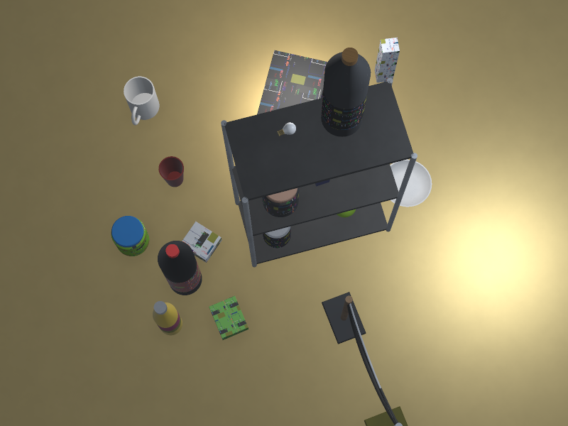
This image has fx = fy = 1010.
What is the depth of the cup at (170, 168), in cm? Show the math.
Real size: about 7.7 cm
Endpoints: (162, 160), (183, 181)
Size in pixels = sqrt((183 - 162)^2 + (181 - 160)^2) = 30 px
Depth = focal length * real size / size in pixels = 1010 * 7.7 / 30 = 259.2 cm
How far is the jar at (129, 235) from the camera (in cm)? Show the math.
Real size: about 8.6 cm
Endpoints: (115, 245), (144, 226)
Size in pixels = sqrt((144 - 115)^2 + (245 - 226)^2) = 35 px
Depth = focal length * real size / size in pixels = 1010 * 8.6 / 35 = 248.2 cm
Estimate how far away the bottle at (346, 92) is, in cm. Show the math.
Real size: about 8.5 cm
Endpoints: (323, 90), (367, 94)
Size in pixels = sqrt((367 - 323)^2 + (94 - 90)^2) = 44 px
Depth = focal length * real size / size in pixels = 1010 * 8.5 / 44 = 195.1 cm
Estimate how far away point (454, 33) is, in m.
2.855
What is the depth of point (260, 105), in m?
2.730
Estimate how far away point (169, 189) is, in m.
2.731
